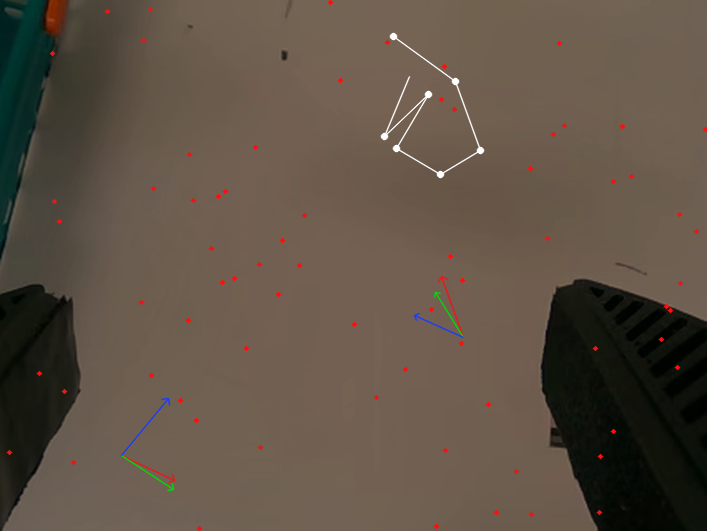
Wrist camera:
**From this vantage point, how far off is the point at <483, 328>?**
The depth is 0.385 m.

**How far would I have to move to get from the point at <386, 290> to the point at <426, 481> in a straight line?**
It's about 0.108 m.

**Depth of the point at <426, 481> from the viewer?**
The camera is 0.360 m from the point at <426, 481>.

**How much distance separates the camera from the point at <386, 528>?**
Roughly 0.350 m.

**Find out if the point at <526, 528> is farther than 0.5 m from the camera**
No.

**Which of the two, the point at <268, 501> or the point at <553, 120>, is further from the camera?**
That would be the point at <553, 120>.

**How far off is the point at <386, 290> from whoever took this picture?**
I'd say 0.377 m.

